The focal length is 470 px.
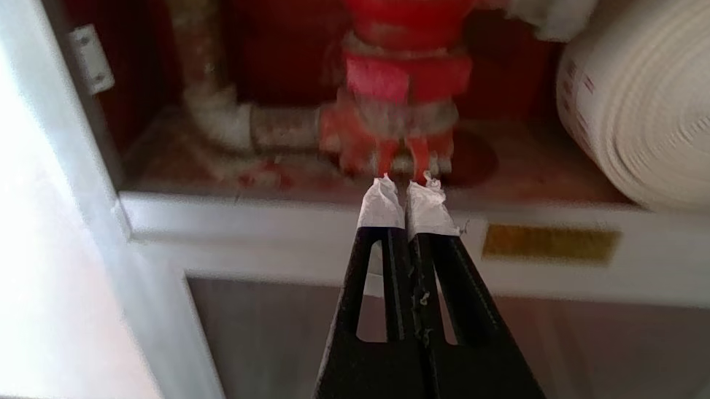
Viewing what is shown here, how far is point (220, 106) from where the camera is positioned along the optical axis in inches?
14.86

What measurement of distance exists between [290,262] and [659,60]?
0.932ft

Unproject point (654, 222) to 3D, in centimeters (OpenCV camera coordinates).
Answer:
(20.8, 1.6, 32.4)

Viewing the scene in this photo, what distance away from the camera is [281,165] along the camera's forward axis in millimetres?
401

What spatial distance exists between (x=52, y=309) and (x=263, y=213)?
682 millimetres

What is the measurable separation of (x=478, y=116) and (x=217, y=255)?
0.272 metres

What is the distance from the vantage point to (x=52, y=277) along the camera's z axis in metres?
0.763

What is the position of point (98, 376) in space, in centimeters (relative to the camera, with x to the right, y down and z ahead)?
(-51.3, 35.5, 94.3)

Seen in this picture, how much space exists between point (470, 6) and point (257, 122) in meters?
0.183

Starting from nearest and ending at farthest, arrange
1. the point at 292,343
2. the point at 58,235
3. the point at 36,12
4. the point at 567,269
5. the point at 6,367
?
the point at 36,12 → the point at 567,269 → the point at 292,343 → the point at 58,235 → the point at 6,367

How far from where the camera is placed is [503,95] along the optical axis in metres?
0.441

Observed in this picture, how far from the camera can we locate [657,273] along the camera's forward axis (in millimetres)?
343

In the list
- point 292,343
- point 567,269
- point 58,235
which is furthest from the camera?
point 58,235

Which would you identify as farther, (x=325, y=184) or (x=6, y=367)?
(x=6, y=367)

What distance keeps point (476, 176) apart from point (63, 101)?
292 mm

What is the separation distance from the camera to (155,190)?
1.153 feet

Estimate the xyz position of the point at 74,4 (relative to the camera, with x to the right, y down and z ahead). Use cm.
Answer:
(-17.0, -11.9, 29.5)

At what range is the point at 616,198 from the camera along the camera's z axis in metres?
0.350

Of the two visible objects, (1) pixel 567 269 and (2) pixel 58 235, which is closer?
(1) pixel 567 269

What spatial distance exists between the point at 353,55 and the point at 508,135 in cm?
18.1

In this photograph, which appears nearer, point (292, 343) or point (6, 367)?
point (292, 343)

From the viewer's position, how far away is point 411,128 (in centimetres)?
34.5

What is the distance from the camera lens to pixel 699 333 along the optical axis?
15.07 inches
